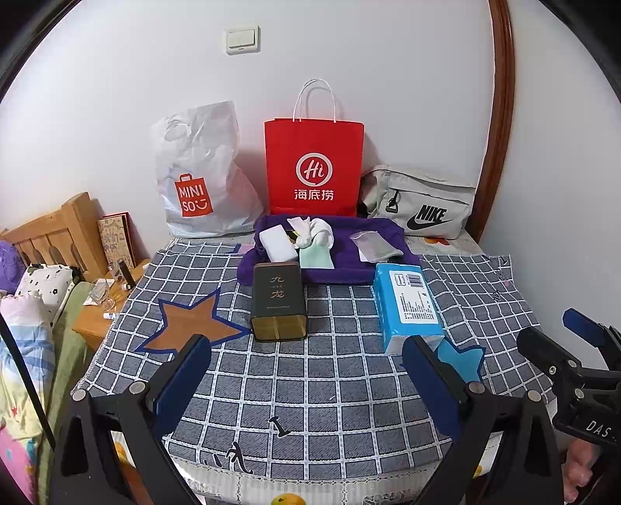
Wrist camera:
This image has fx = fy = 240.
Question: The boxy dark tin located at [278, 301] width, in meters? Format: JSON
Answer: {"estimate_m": 0.077}

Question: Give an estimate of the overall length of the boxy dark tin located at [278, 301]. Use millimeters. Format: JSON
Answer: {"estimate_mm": 130}

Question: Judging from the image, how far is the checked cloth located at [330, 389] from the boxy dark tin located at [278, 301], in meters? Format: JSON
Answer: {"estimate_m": 0.143}

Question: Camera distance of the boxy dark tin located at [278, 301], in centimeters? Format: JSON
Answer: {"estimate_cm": 33.5}

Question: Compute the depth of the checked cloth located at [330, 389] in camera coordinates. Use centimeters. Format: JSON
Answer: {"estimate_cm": 29.4}

